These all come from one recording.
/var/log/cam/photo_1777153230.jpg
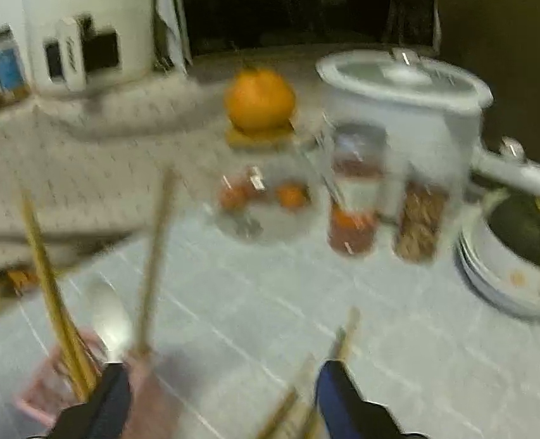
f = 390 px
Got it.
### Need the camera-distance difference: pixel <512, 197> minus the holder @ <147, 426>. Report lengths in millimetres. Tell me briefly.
Around 132 mm, I think.

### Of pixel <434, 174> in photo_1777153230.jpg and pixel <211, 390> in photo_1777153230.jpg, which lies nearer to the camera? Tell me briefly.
It looks like pixel <211, 390> in photo_1777153230.jpg is nearer.

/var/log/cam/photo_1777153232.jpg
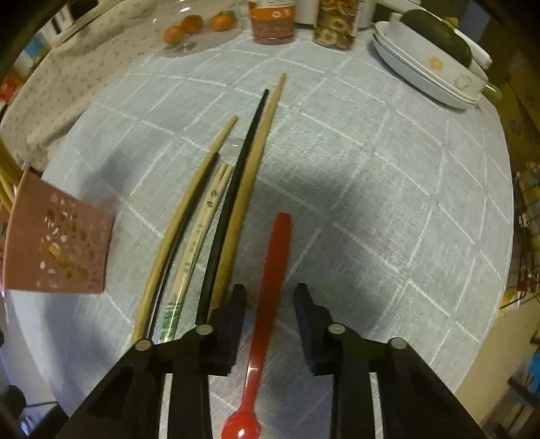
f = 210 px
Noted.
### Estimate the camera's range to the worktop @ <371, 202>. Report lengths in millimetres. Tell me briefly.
132 mm or so.

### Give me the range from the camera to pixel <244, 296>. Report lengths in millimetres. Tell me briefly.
Roughly 110 mm from the viewpoint.

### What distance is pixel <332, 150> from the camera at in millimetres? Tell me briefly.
About 141 mm.

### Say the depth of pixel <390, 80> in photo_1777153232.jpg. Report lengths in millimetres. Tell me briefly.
Looks like 159 mm.

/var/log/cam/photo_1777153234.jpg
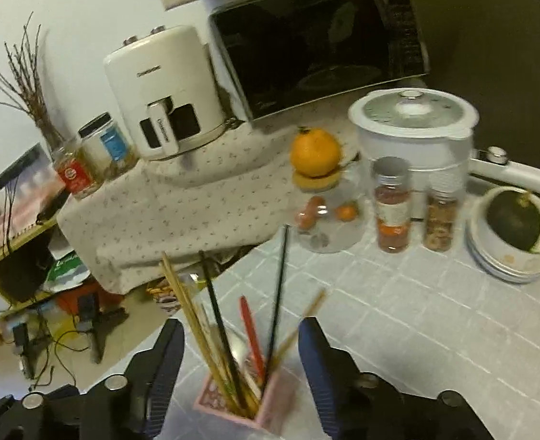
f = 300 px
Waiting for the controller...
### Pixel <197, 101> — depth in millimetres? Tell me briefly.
Around 602 mm.

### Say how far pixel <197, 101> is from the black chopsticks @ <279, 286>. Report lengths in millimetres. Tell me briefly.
About 430 mm, straight-line.

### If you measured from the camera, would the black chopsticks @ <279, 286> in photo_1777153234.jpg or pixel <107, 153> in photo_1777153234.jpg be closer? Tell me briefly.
It looks like the black chopsticks @ <279, 286> in photo_1777153234.jpg is nearer.

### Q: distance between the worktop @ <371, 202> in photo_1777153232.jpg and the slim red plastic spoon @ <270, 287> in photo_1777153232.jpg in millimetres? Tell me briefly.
That's roughly 90 mm.

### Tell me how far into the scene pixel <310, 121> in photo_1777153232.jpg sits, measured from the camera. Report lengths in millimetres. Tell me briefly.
I'd say 148 mm.

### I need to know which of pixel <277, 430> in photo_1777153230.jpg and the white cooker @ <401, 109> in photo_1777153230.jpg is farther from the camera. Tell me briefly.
I'd go with the white cooker @ <401, 109> in photo_1777153230.jpg.

